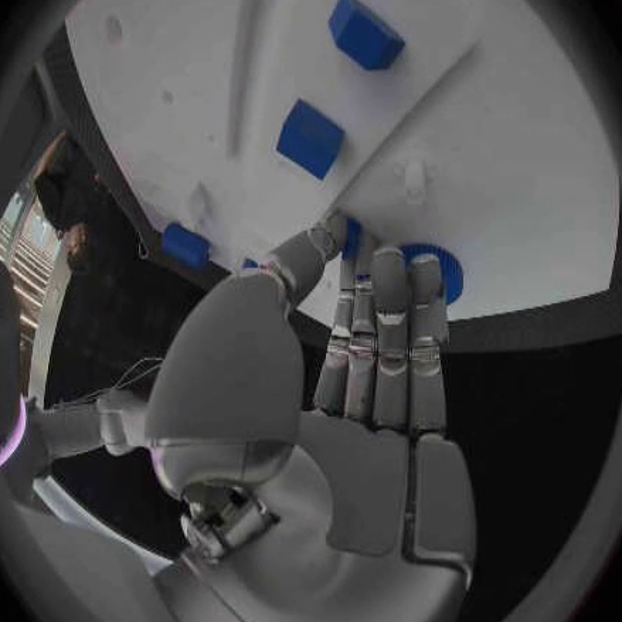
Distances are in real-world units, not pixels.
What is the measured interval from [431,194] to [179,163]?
175mm

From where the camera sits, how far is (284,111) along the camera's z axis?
0.06 metres

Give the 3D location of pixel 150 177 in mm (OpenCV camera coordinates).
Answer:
(-138, -91, 114)

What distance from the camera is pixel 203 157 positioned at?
4.09 inches

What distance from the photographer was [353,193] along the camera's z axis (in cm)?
10.0

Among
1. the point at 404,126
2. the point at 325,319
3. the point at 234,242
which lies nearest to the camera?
the point at 404,126

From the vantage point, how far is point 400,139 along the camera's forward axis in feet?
0.21

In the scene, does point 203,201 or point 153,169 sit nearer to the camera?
point 153,169

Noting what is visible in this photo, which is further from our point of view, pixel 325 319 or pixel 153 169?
pixel 325 319

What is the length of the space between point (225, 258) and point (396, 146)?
247 mm

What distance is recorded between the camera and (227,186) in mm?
126

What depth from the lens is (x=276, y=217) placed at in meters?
0.14

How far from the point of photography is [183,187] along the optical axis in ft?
0.42

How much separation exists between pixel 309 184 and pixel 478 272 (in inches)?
4.92

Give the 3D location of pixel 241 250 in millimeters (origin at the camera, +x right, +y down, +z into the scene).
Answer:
(-74, -52, 192)

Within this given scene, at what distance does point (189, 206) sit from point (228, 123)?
8.6 cm

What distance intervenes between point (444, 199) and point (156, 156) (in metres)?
0.20

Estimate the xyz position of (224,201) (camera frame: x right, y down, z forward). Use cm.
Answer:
(-7.4, -7.5, 14.4)

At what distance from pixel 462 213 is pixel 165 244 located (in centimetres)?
29.7

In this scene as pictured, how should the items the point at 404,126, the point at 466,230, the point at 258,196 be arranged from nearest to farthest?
the point at 404,126 → the point at 466,230 → the point at 258,196

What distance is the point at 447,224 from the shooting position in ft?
0.29

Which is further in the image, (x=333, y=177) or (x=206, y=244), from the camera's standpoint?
(x=206, y=244)

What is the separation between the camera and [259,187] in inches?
4.52
